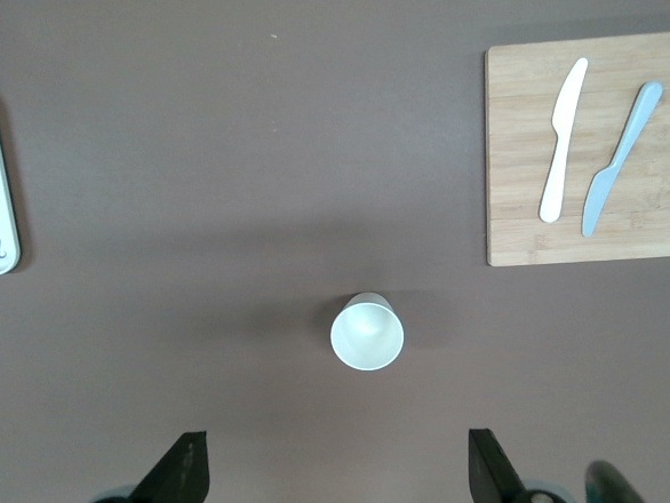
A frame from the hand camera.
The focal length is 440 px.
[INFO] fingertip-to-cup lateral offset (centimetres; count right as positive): 1.6
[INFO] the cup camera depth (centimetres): 54.1
